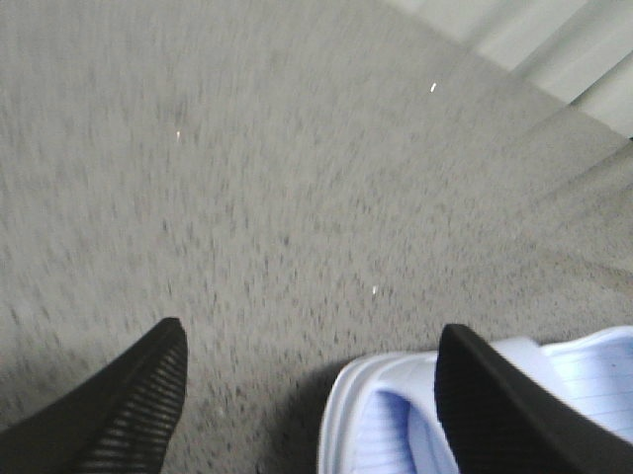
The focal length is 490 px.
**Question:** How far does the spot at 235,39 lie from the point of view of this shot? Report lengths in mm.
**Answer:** 308 mm

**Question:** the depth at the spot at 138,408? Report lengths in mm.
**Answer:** 82 mm

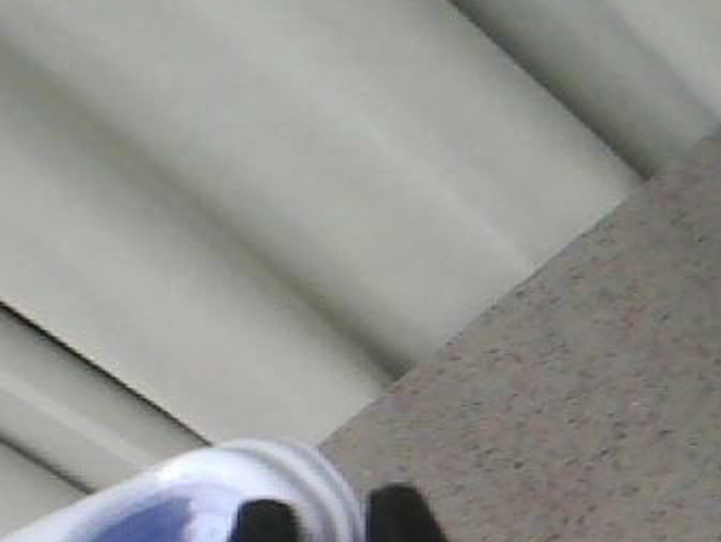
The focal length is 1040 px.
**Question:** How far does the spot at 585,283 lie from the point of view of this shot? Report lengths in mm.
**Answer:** 486 mm

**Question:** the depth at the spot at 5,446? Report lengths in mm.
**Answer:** 585 mm

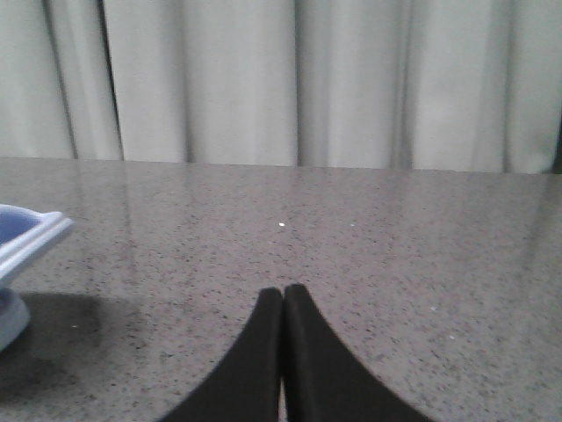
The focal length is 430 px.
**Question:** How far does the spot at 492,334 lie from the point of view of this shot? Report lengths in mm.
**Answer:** 286 mm

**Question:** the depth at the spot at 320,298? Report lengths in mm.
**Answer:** 322 mm

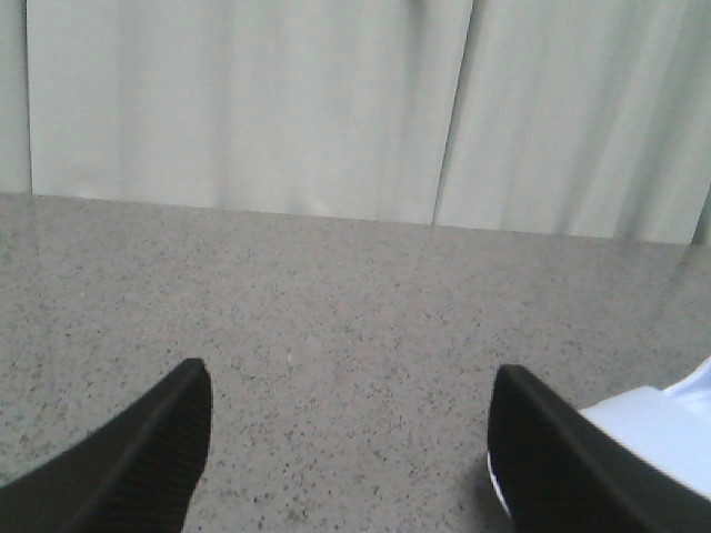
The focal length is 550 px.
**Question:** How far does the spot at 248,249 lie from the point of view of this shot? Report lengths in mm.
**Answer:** 521 mm

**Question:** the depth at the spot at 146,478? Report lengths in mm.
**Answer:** 78 mm

